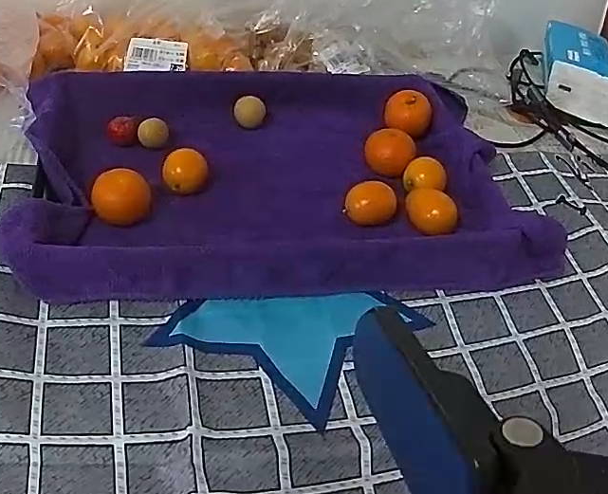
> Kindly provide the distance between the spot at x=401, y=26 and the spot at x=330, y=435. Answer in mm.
approx 438 millimetres
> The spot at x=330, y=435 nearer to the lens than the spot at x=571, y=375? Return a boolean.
True
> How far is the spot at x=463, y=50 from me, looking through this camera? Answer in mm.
It's 600 millimetres away.
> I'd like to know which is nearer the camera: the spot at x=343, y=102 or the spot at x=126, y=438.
That would be the spot at x=126, y=438.
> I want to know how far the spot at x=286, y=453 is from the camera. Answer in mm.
Approximately 289 millimetres.
